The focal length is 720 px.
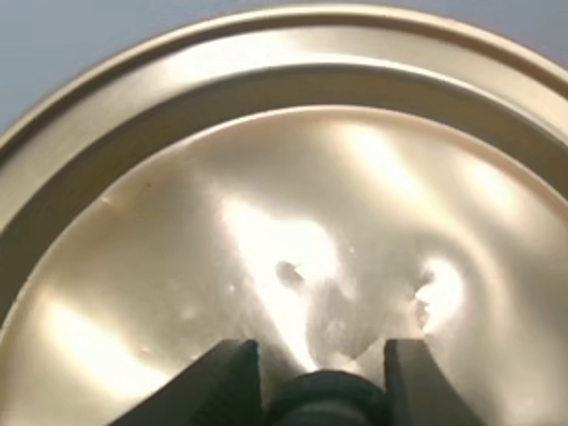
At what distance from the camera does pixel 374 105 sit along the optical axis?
0.469 ft

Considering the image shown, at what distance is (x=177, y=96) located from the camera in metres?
0.15

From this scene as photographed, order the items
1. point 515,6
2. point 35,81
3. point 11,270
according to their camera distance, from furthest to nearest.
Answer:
point 515,6
point 35,81
point 11,270

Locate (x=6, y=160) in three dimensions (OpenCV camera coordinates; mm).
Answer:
(-54, -10, 150)

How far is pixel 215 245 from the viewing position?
147 millimetres

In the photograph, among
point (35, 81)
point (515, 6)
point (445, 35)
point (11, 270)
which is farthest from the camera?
point (515, 6)

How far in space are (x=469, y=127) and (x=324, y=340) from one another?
5.1 cm

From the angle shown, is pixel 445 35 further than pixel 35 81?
No

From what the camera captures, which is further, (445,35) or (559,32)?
(559,32)

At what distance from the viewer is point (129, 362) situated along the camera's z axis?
0.15 metres

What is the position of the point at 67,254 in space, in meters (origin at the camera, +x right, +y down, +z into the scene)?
(-0.043, 0.008, 0.154)

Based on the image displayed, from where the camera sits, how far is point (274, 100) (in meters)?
0.15

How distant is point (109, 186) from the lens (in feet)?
0.50

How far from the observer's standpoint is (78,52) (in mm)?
347

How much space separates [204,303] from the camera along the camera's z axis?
0.479 feet

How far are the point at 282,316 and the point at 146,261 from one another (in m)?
0.03

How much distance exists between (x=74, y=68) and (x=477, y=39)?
258 millimetres

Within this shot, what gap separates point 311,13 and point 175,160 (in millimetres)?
41

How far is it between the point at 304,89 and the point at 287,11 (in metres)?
0.01

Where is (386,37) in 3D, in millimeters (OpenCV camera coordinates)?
(20, -34, 135)

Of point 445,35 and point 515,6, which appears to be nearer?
point 445,35

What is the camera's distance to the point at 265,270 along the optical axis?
14.5cm
